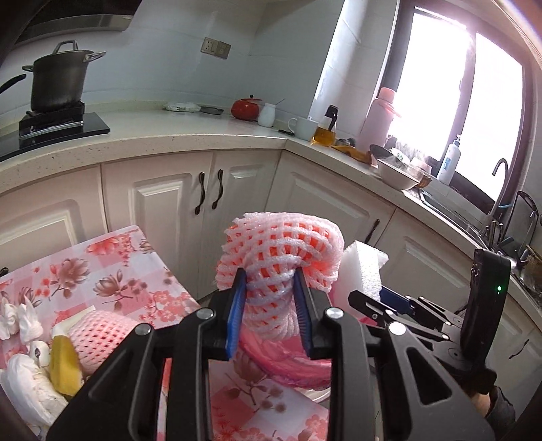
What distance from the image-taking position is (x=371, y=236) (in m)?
0.614

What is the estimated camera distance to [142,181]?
0.398 m

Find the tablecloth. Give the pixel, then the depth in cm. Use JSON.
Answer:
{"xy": [112, 271], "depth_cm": 28.9}

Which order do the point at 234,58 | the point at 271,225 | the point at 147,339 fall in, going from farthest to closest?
the point at 234,58 → the point at 271,225 → the point at 147,339

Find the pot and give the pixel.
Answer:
[59,83]

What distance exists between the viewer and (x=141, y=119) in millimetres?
480

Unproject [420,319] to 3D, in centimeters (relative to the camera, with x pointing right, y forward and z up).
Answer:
(16.2, 16.5, -10.3)

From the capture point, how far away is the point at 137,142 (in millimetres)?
314

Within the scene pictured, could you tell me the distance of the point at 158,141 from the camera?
350 mm

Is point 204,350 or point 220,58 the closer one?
point 204,350

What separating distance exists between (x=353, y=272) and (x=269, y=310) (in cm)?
13.7

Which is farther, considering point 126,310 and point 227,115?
point 227,115

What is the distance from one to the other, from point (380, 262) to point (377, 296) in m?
0.054

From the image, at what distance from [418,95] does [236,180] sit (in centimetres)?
115.6

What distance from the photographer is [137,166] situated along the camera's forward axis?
36.7cm

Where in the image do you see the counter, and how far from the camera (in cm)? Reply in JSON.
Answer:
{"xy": [169, 136], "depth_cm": 36.4}

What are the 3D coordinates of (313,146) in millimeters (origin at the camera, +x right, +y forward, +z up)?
(156, 703, 274)

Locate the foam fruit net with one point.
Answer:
(278,251)

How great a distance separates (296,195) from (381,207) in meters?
0.311

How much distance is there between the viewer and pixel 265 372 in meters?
0.240

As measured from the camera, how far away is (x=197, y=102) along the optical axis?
3.010ft
